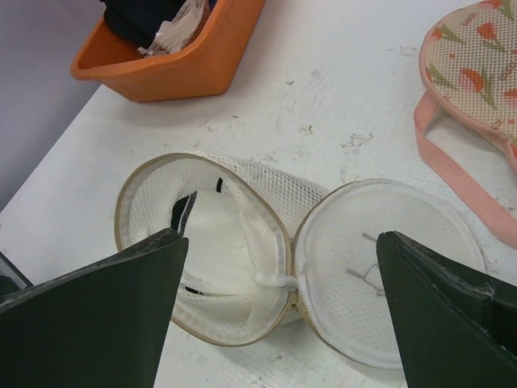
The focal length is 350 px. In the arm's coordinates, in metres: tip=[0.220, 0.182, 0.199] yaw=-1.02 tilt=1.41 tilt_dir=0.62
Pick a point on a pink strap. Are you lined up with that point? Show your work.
Pink strap: at (497, 218)
Spot straight below the gripper: (362, 310)
Error right in the image: about 0.119 m
Error up in the image: about 0.073 m
Image right, in the arm's axes = (cos(yaw), sin(yaw)) = (cos(-1.02), sin(-1.02)) = (0.523, -0.852)
Image up, in the arm's axes = (-sin(yaw), cos(yaw)) = (0.852, 0.523)
Move = error right * image right + error up * image up = 0.119 * (0.523, -0.852) + 0.073 * (0.852, 0.523) = (0.124, -0.063) m
Goal = tip + move = (0.220, 0.182) + (0.124, -0.063) = (0.344, 0.119) m
Length of the move = sqrt(0.124^2 + (-0.063)^2) = 0.139 m
Lined up (within 0.02 m)? 0.139 >= 0.02, so no
